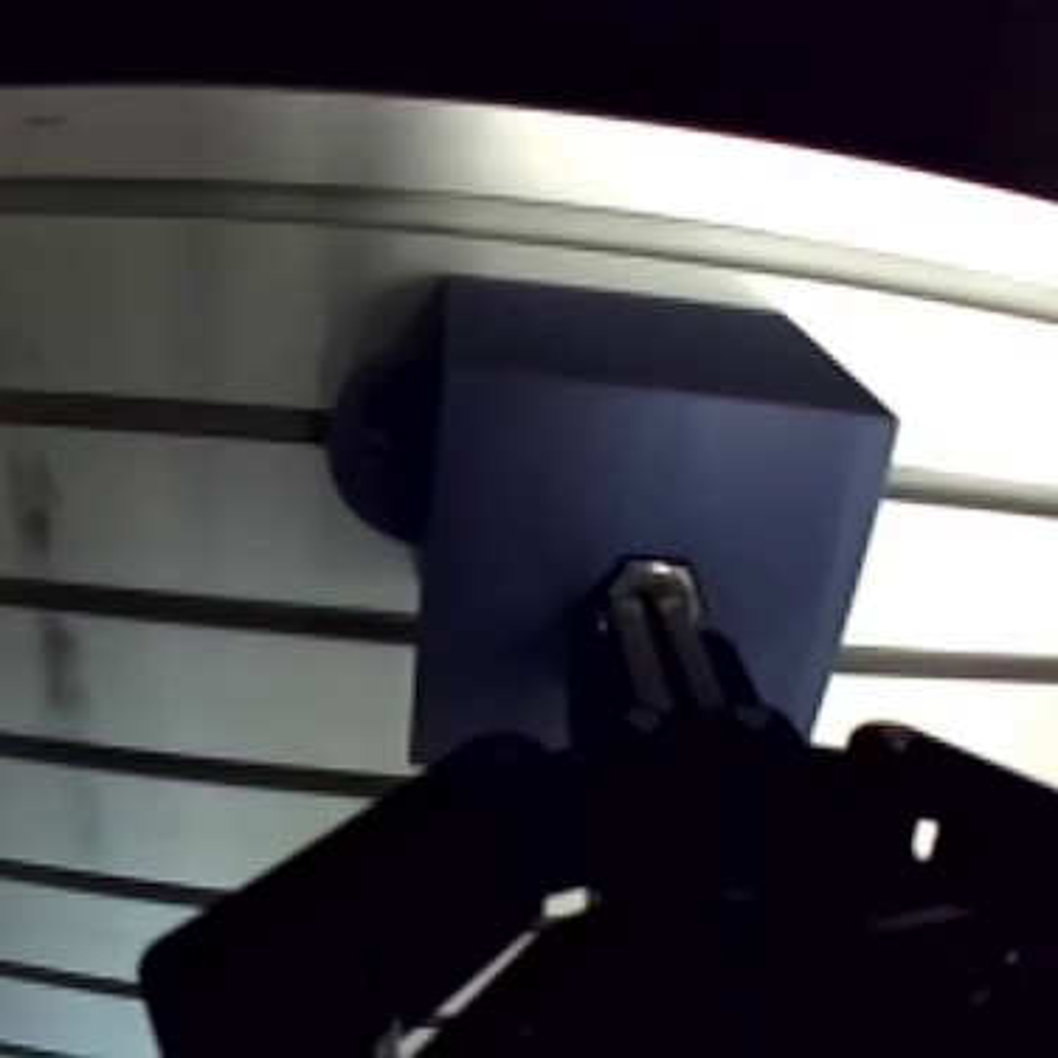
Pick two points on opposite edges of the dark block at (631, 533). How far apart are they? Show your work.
Actual size ≈ 7.4 cm
Opposite edges: (428, 518), (863, 552)
Apparent size = √((863 - 428)² + (552 - 518)²) = 436 px
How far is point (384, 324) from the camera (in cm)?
23.0
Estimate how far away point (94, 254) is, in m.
0.222
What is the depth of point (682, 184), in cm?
21.5
